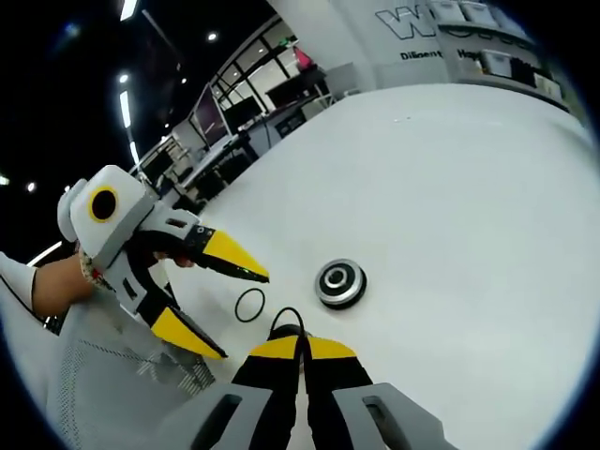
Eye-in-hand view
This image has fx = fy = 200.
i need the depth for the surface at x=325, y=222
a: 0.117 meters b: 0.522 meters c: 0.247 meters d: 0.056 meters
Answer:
c
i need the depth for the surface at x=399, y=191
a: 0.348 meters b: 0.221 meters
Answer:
b
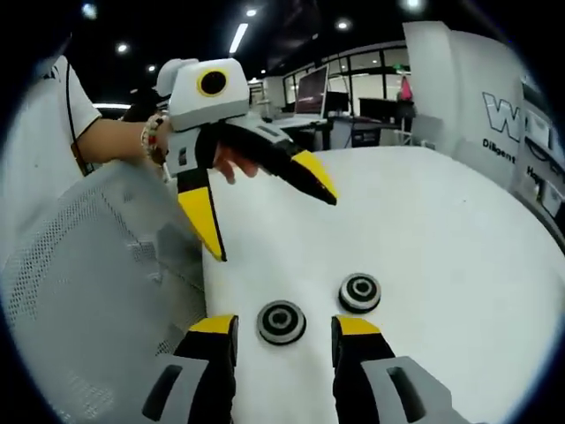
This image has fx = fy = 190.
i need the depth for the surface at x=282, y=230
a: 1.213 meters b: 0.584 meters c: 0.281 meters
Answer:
c
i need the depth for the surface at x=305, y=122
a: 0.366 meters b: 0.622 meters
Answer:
b
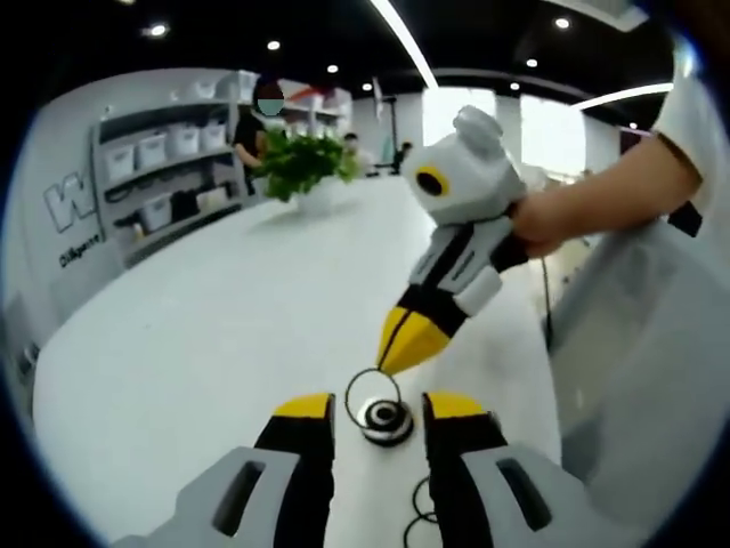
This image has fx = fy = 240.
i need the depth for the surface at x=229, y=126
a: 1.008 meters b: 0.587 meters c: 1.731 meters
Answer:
c
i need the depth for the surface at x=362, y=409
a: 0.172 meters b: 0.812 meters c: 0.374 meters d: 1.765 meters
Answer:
a
